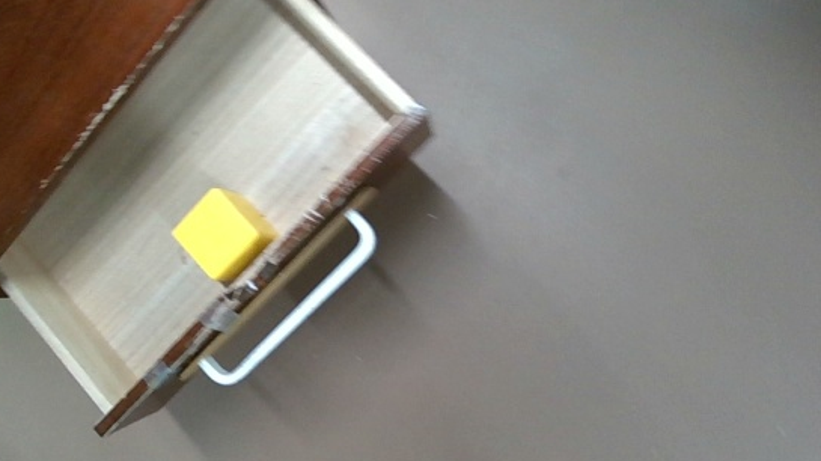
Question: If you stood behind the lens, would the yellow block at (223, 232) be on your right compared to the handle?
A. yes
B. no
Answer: B.

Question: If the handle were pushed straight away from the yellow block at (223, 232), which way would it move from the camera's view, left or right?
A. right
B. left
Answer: A.

